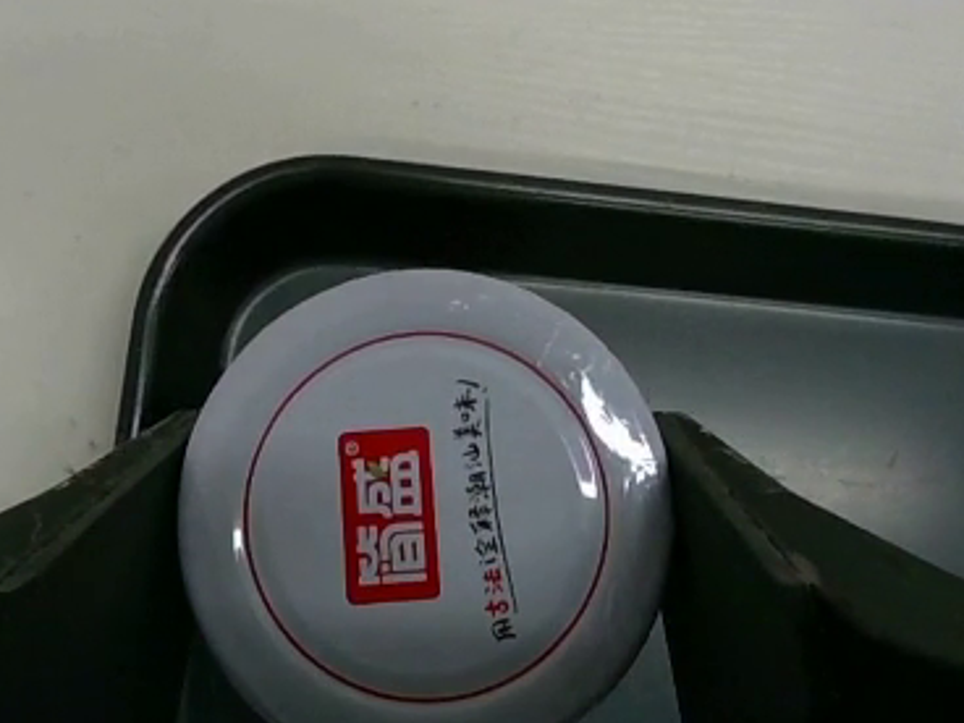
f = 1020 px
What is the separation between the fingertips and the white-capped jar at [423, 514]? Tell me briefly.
From the fingertips, the distance to the white-capped jar at [423, 514] comes to 37 mm.
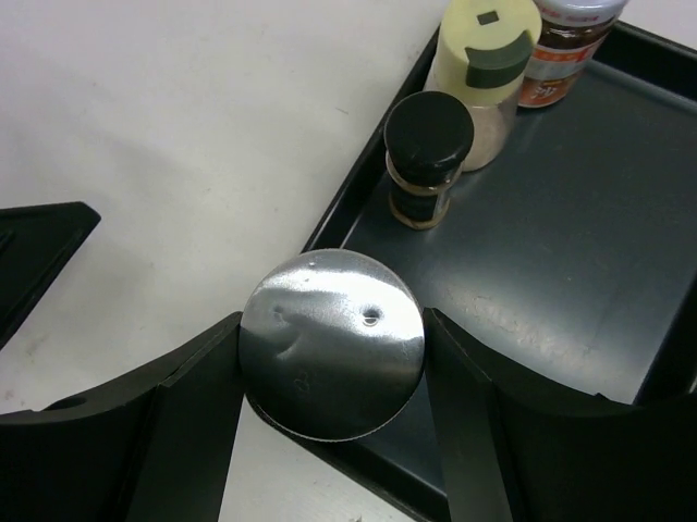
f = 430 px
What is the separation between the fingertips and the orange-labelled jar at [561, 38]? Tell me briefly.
From the fingertips, the distance to the orange-labelled jar at [561, 38] comes to 202 mm.
